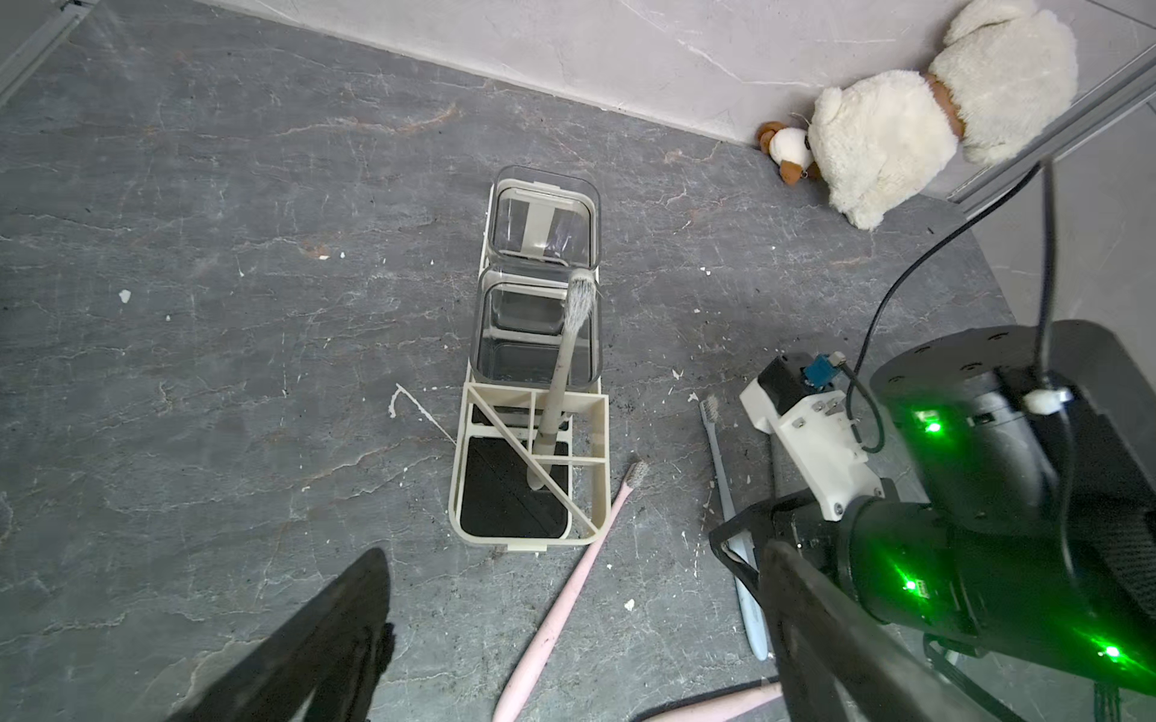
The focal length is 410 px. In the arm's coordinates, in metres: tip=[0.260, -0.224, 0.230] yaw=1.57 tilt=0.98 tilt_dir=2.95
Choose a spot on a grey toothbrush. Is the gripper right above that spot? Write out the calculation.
Grey toothbrush: pixel (708, 407)
Where the gripper would land: (493, 574)
Gap right in the picture ≈ 0.179 m
Gap up in the picture ≈ 0.124 m
Picture right, in the arm's axes = (cos(yaw), sin(yaw)) = (cos(1.57), sin(1.57)) = (0.001, 1.000)
Picture up, in the arm's axes = (-sin(yaw), cos(yaw)) = (-1.000, 0.001)
Move = gap right × picture right + gap up × picture up = 0.179 × (0.001, 1.000) + 0.124 × (-1.000, 0.001) = (-0.124, 0.179) m
New position = tip + move = (0.260, -0.224) + (-0.124, 0.179) = (0.136, -0.045) m
Length of the move = √((-0.124)² + 0.179²) = 0.218 m
Lined up (within 0.02 m)? 0.218 ≥ 0.02, so no
